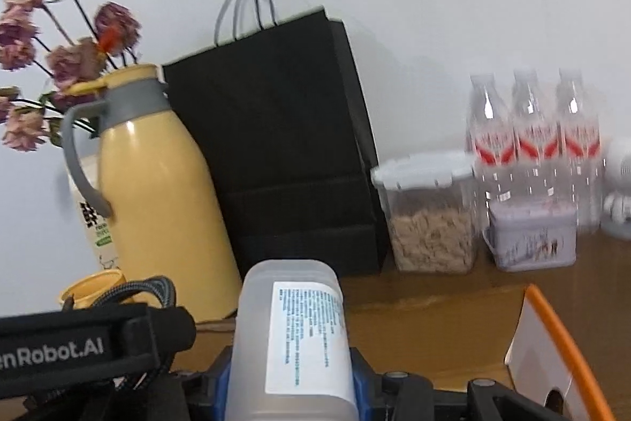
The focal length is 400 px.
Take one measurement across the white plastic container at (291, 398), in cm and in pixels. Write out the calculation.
Real size ≈ 3.5 cm
Edges: (232, 362), (350, 362)
Size in pixels = 350 − 232 = 118 px
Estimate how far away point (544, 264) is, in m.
0.392
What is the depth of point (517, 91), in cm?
42.7
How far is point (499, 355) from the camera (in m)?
0.269
